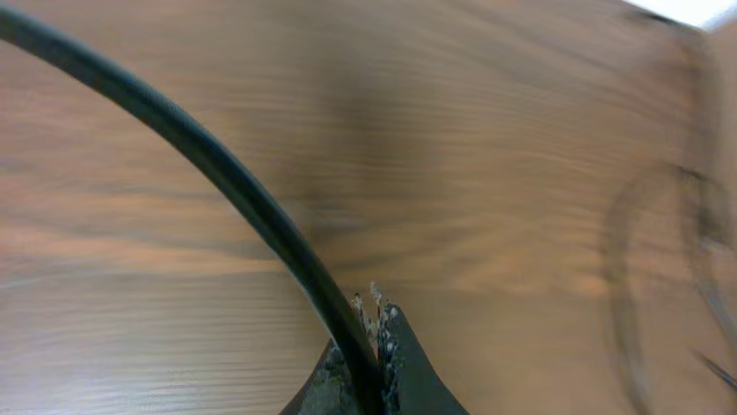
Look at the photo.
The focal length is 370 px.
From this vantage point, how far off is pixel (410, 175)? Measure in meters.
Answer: 0.282
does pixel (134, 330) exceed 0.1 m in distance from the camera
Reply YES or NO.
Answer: YES
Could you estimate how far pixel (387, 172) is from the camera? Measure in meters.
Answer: 0.276
